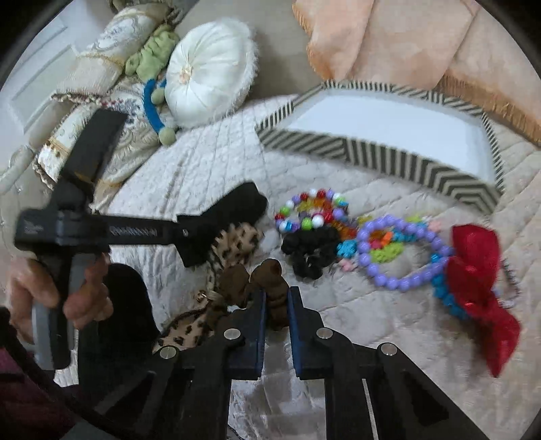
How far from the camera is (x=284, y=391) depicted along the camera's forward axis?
11.0cm

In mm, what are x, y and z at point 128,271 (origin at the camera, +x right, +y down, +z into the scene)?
(-170, 37, 204)

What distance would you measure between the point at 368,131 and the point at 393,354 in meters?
0.268

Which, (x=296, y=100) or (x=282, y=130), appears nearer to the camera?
(x=282, y=130)

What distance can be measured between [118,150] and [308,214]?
0.665 m

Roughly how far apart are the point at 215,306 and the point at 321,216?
9.8cm

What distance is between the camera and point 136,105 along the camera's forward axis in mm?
507

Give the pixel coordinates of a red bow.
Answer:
[480,288]

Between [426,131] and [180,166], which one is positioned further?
[180,166]

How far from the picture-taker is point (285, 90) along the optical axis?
0.490 meters

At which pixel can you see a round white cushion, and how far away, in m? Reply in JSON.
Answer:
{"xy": [210, 74], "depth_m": 0.387}

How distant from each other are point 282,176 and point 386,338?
19.8cm

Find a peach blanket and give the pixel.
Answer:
(406, 37)

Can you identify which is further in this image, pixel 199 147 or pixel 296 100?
pixel 199 147

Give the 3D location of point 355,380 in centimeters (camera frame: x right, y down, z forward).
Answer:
(2.7, 4.5, 5.1)

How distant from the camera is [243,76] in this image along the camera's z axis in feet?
1.267

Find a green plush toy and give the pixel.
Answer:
(152, 54)

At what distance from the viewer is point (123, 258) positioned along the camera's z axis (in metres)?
0.289

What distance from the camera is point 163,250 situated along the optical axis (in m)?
0.234

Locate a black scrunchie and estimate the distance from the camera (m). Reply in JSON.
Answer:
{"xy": [311, 250], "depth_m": 0.144}

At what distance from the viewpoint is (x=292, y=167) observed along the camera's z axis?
241 mm

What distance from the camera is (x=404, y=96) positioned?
242 mm

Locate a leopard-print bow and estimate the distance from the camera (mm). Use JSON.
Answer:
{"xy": [233, 250], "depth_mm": 152}
